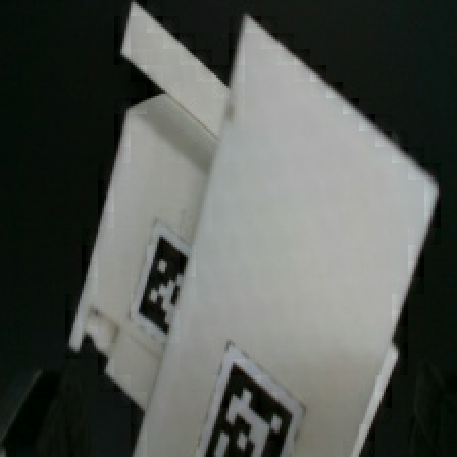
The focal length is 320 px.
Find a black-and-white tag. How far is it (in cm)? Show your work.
Position in the image: (249, 415)
Endpoints: (212, 399), (300, 424)
Size in pixels = sqrt((300 - 212)**2 + (424 - 399)**2) = 91 px
True size ~ 2.7 cm
Distance = focal length * true size / size in pixels = 320 * 2.7 / 91 = 9.5 cm
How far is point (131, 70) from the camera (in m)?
0.241
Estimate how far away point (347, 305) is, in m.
0.093
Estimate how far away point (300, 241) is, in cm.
9.0
